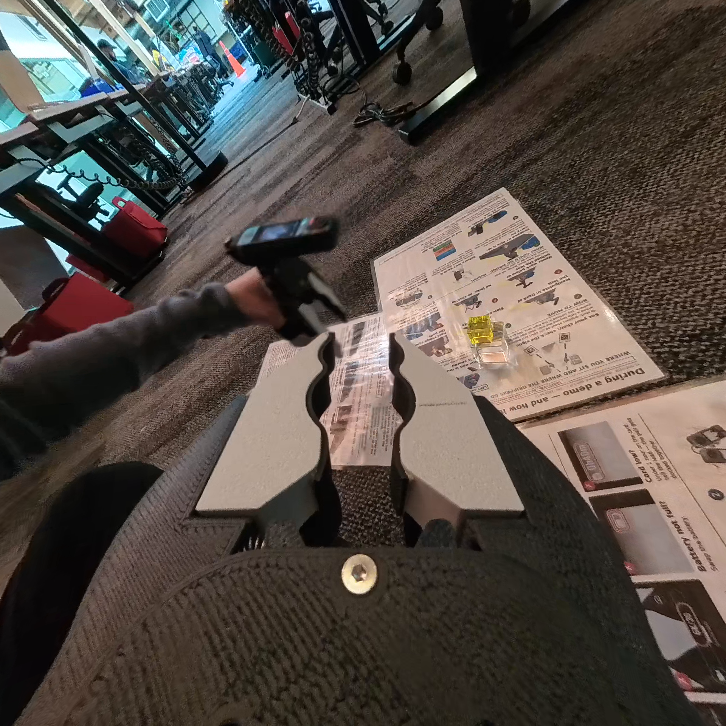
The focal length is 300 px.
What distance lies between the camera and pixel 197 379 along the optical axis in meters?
0.832

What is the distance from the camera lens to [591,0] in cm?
73.0

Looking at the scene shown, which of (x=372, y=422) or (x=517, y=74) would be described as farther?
(x=517, y=74)

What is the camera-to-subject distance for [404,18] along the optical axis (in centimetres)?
164.3

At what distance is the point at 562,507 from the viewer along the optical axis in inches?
2.51

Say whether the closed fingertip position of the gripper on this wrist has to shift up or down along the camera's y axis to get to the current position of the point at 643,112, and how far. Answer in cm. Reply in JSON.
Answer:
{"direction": "up", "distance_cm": 38.5}

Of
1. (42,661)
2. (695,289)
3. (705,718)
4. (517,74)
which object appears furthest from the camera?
(517,74)

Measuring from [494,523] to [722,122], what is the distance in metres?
0.669

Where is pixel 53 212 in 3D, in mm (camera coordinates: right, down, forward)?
(-1714, -832, 1687)

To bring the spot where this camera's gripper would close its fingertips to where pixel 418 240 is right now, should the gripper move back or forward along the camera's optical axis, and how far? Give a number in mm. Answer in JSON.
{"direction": "forward", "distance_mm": 471}

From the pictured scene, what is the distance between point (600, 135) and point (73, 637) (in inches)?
29.95

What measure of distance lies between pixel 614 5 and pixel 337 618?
1.173m

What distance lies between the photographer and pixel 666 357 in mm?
311

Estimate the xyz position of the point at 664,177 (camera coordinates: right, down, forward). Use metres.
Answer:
(0.406, -0.250, 0.410)

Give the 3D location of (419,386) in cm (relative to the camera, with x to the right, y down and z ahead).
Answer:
(1.8, 0.8, 9.9)

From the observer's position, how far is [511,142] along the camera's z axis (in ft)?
2.037

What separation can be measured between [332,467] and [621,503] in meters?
0.334

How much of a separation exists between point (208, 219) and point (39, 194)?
0.854m

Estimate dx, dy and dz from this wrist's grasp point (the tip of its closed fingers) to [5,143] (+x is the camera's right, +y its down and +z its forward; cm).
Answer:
(-139.7, -84.5, 103.8)

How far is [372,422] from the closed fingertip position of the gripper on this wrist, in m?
0.326

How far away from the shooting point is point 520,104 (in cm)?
67.2

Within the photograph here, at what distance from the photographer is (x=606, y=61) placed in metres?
0.592

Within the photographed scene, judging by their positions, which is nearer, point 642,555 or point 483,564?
point 483,564

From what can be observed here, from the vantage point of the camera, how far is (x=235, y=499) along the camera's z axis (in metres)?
0.066

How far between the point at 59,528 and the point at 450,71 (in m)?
1.399

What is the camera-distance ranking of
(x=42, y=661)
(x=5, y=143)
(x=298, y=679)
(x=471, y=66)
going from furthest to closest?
(x=5, y=143) > (x=471, y=66) > (x=42, y=661) > (x=298, y=679)

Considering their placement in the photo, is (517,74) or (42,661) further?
(517,74)
